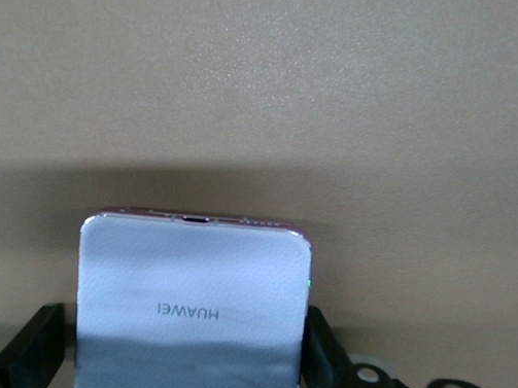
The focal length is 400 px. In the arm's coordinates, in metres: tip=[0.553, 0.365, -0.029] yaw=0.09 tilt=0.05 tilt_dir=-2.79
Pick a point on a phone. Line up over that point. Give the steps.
Phone: pixel (194, 269)
Spot straight below the gripper: (181, 315)
Error right in the image ≈ 0.009 m
Error up in the image ≈ 0.034 m
Image right, in the arm's axes = (cos(yaw), sin(yaw)) = (cos(0.09), sin(0.09)) = (0.996, 0.090)
Image up, in the arm's axes = (-sin(yaw), cos(yaw)) = (-0.090, 0.996)
Move = error right × image right + error up × image up = 0.009 × (0.996, 0.090) + 0.034 × (-0.090, 0.996) = (0.006, 0.035) m
New position = tip + move = (0.553, 0.365) + (0.006, 0.035) = (0.559, 0.400) m
Distance to move = √(0.006² + 0.035²) = 0.036 m
Lined up before the move (within 0.02 m)? 0.036 ≥ 0.02, so no
